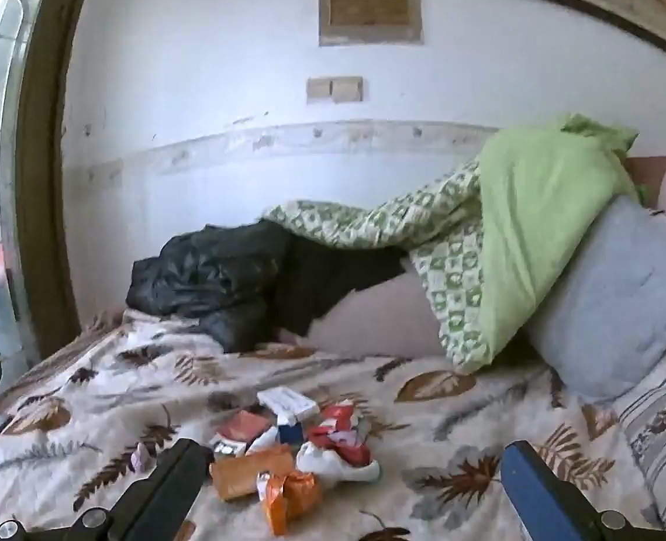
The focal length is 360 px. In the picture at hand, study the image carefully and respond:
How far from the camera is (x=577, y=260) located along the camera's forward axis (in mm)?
552

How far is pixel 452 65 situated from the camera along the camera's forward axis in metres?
0.960

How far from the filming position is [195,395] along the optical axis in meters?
0.547

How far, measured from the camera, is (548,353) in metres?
0.610

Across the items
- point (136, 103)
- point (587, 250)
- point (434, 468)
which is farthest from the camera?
point (136, 103)

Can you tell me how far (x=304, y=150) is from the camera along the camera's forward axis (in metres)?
1.048

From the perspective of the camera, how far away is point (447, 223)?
0.777 meters

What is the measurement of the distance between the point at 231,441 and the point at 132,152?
3.611 feet

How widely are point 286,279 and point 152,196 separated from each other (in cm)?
64.4

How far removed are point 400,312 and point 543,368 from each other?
33.7 cm

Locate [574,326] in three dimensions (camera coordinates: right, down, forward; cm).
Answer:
(44.3, 8.5, 54.8)

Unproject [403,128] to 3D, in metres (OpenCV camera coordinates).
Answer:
(0.203, -0.434, 1.010)

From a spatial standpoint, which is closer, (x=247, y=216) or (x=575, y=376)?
(x=575, y=376)

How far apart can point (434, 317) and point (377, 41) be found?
0.871 metres

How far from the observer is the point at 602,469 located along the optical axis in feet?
1.078

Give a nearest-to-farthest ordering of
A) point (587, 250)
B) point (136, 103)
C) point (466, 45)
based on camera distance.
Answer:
point (587, 250), point (466, 45), point (136, 103)

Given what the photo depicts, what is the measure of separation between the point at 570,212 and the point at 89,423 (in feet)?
2.899

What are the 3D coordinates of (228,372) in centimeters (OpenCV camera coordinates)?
(-21.2, 19.8, 68.1)

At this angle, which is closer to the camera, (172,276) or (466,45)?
(172,276)

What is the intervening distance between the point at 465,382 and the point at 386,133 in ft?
2.443

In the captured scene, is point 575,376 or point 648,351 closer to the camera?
point 648,351

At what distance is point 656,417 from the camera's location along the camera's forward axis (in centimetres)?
34.5

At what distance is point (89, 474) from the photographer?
13.71 inches
